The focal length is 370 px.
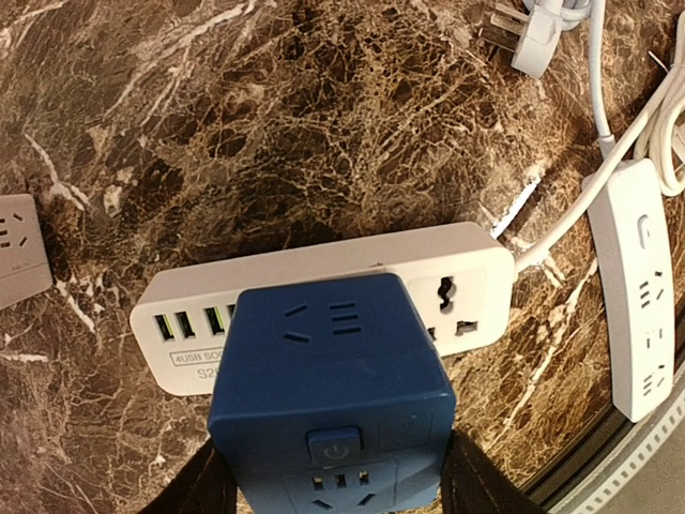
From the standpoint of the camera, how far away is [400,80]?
163mm

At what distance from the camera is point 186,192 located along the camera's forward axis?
0.559ft

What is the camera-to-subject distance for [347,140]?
168 millimetres

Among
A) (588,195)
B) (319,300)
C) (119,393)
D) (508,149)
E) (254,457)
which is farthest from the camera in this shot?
(119,393)

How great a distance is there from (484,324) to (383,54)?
0.135 metres

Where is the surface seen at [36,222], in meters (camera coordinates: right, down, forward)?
(-0.171, -0.021, 0.163)

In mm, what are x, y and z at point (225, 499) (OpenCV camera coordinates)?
(-28, 63, 79)

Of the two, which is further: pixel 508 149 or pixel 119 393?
pixel 119 393

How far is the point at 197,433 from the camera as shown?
197 mm

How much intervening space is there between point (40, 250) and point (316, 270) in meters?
0.164

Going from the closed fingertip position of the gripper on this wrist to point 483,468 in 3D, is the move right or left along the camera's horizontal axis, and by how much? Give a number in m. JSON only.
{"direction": "right", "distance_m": 0.031}

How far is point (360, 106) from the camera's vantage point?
0.165m

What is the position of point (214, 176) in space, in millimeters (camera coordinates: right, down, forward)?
(-58, -40, 169)

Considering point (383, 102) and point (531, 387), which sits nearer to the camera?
point (383, 102)

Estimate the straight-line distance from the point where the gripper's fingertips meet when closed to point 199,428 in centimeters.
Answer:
14.2

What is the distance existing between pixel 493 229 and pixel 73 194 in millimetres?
230

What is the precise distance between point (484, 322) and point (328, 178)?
97mm

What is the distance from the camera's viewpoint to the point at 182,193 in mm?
171

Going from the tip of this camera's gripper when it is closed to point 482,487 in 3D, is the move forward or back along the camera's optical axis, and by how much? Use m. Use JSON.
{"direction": "back", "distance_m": 0.031}

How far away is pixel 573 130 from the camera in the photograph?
16.7cm

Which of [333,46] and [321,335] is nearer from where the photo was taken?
[321,335]

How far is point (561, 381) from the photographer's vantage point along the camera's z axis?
19.6 cm

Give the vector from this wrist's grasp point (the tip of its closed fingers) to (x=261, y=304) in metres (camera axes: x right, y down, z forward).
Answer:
(-0.025, -0.039, 0.023)

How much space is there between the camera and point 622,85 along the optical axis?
16.1 cm

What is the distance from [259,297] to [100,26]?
0.183m

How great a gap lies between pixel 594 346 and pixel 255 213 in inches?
8.76

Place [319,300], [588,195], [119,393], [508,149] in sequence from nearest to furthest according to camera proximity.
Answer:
[319,300] → [588,195] → [508,149] → [119,393]
